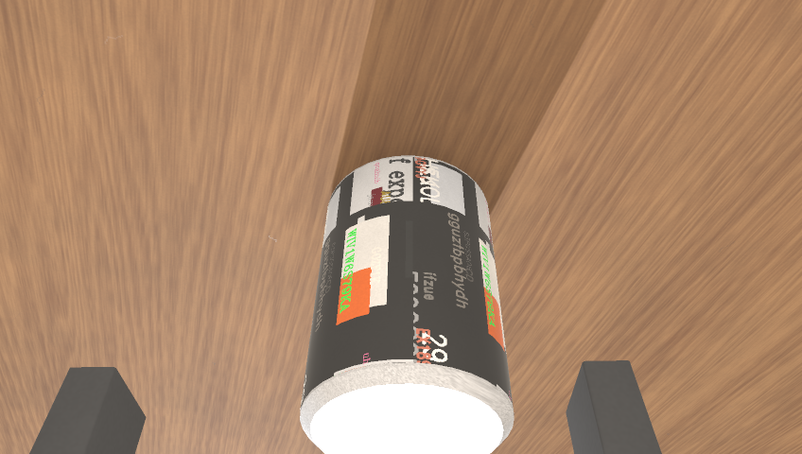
With respect to the gripper tips, the lateral displacement of the can is 0.011 meters to the right.
The gap from the gripper tips to the surface at <433, 218> is around 0.138 meters.
The side-to-side move that centers the gripper on the surface at <413, 267> is 0.013 meters to the right.
Measured from the camera, the can is 0.207 meters away.
Right now, the surface at <375, 449> is 0.128 meters from the gripper tips.
